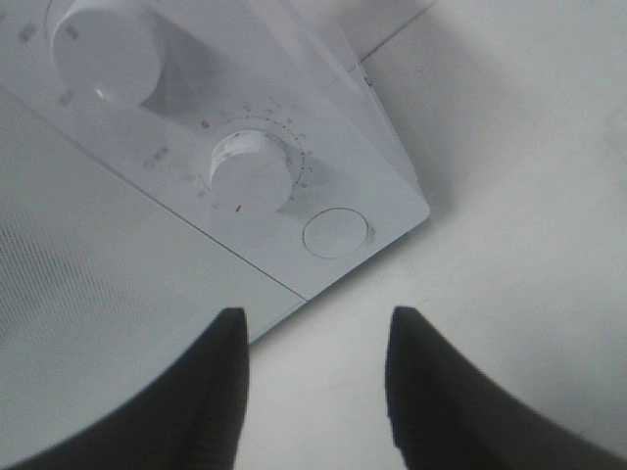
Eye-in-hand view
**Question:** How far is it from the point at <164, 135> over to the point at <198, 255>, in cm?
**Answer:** Approximately 7.2 cm

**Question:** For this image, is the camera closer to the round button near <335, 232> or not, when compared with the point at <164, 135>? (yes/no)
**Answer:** No

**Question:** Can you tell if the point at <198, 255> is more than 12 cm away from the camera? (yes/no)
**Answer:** Yes

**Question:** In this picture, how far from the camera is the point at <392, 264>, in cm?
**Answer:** Approximately 28.6 cm

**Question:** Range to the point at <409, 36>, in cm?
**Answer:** Approximately 43.4 cm

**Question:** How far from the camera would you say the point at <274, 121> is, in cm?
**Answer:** Approximately 21.6 cm

